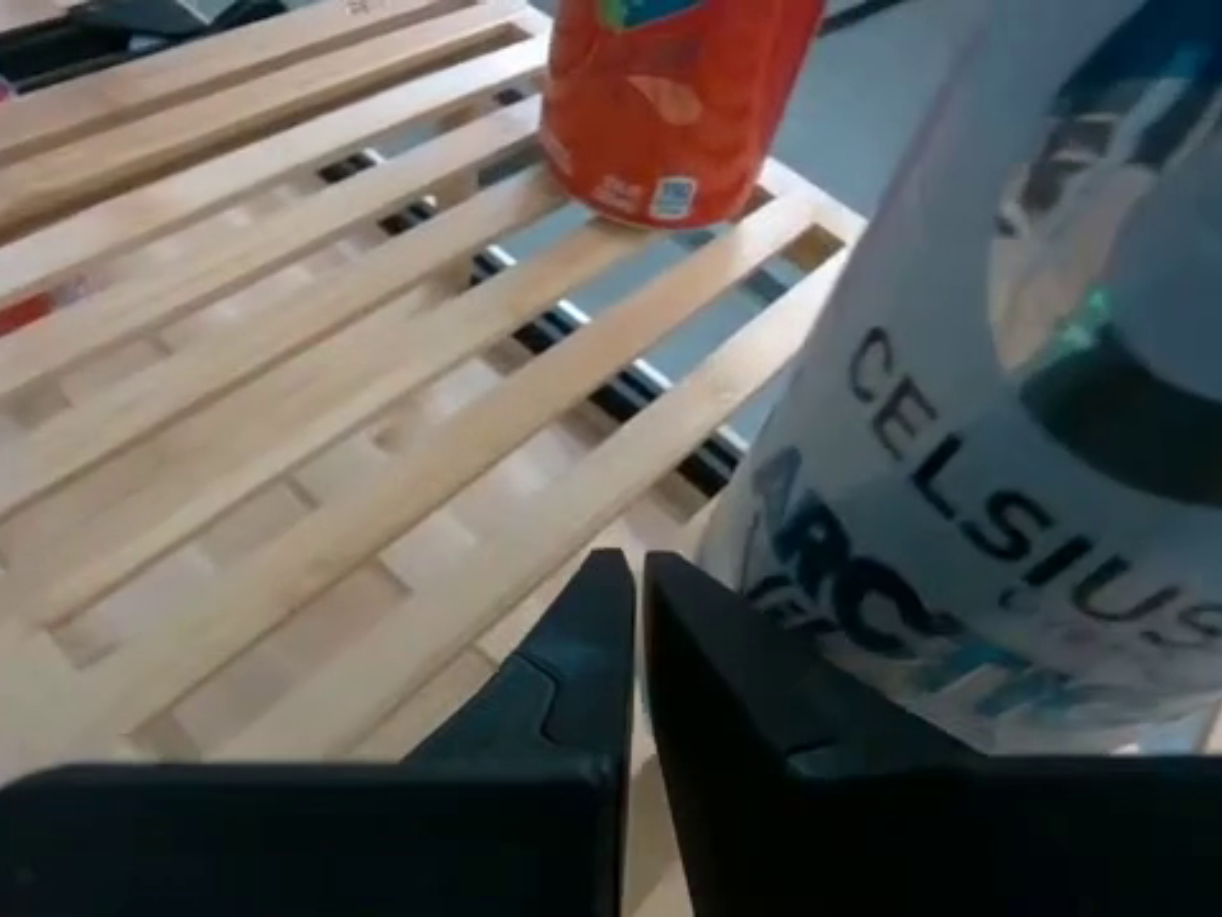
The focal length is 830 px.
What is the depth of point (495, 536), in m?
0.175
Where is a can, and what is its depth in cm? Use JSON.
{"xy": [673, 67], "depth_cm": 19.0}
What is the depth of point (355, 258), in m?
0.223
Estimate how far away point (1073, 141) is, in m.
0.062
